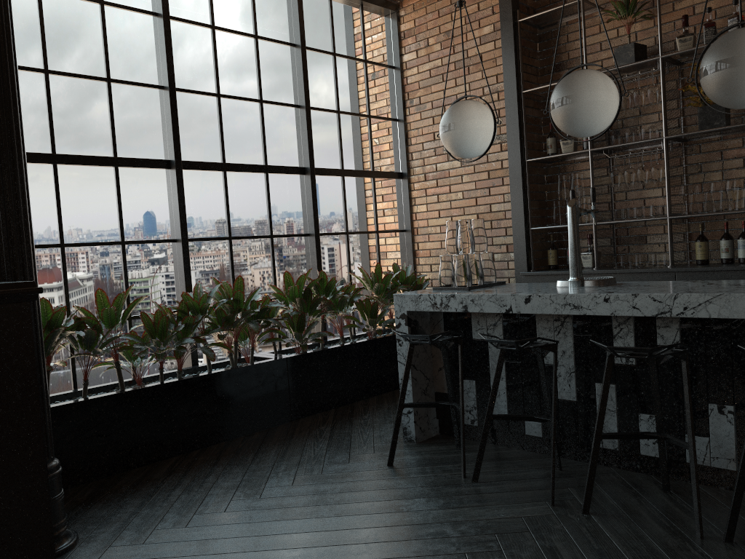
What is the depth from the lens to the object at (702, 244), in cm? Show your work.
Opposite edges: (701, 223), (702, 265)
Actual size parallel to the image plane ≈ 30.5 cm
Size in the image = √((702 − 701)² + (265 − 223)²) = 42 px
Focal length ≈ 650 px
Depth = focal length × actual size ÷ size in the image = 650 × 30.5 ÷ 42 = 472.0 cm
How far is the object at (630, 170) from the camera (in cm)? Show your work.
Opposite edges: (630, 152), (627, 185)
Actual size parallel to the image plane ≈ 25.3 cm
Size in the image = √((630 − 627)² + (185 − 152)²) = 33 px
Depth = focal length × actual size ÷ size in the image = 650 × 25.3 ÷ 33 = 498.3 cm
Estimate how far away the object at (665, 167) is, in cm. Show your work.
Opposite edges: (665, 152), (663, 180)
Actual size parallel to the image plane ≈ 21.1 cm
Size in the image = √((665 − 663)² + (180 − 152)²) = 28 px
Depth = focal length × actual size ÷ size in the image = 650 × 21.1 ÷ 28 = 489.8 cm
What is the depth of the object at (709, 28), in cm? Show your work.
Opposite edges: (708, 6), (708, 43)
Actual size parallel to the image plane ≈ 26.1 cm
Size in the image = 43 − 6 = 37 px
Depth = focal length × actual size ÷ size in the image = 650 × 26.1 ÷ 37 = 458.5 cm
